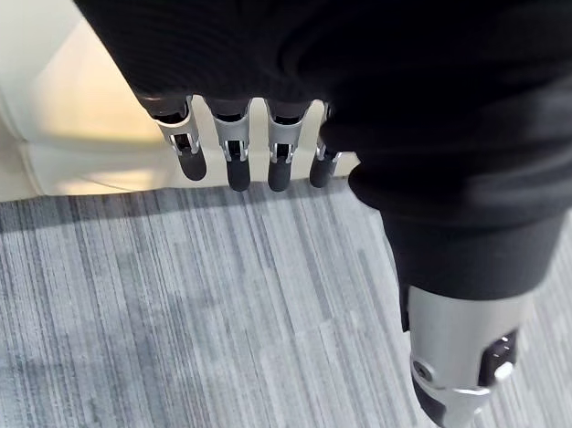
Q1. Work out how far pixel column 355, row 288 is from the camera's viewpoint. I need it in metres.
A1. around 0.748 metres

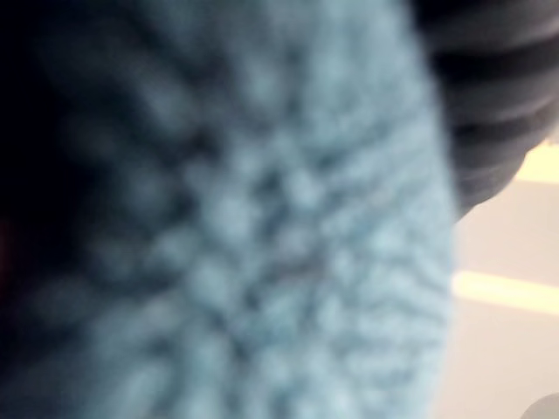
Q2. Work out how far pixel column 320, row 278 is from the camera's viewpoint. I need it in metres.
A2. around 0.046 metres

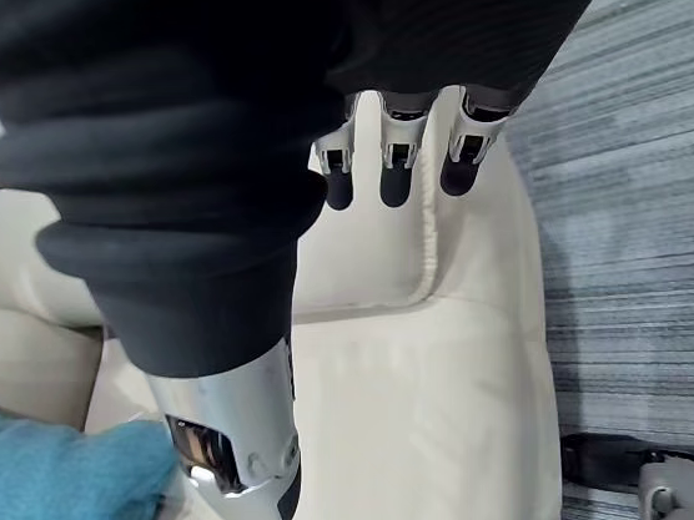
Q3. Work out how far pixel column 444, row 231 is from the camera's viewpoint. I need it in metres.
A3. around 0.313 metres

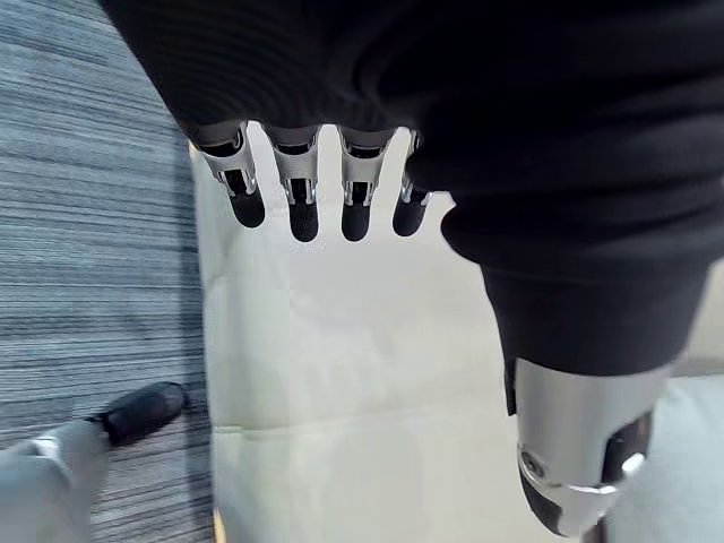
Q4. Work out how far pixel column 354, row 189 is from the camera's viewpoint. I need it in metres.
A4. around 0.155 metres

